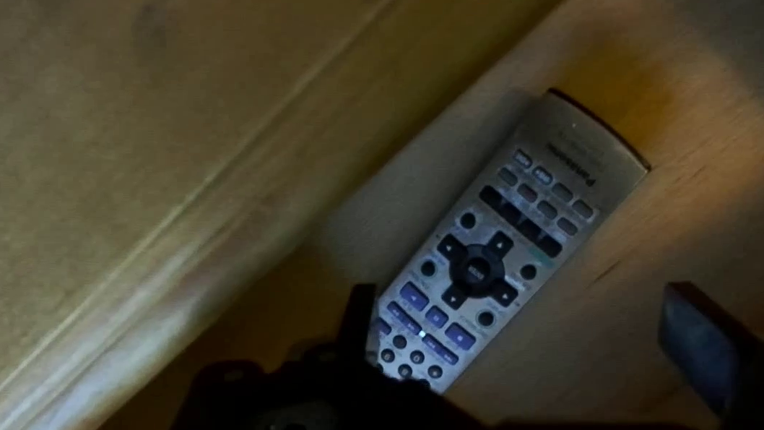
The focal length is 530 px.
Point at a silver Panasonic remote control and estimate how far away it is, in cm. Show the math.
Pixel: (562, 173)
Edge pixels: (450, 210), (539, 287)
Apparent size = √((539 − 450)² + (287 − 210)²) = 118 px
True size ≈ 4.8 cm
Depth = focal length × true size / apparent size = 530 × 4.8 / 118 = 21.6 cm
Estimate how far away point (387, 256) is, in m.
0.25
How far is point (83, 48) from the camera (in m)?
0.09
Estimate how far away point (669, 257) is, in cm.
22.8
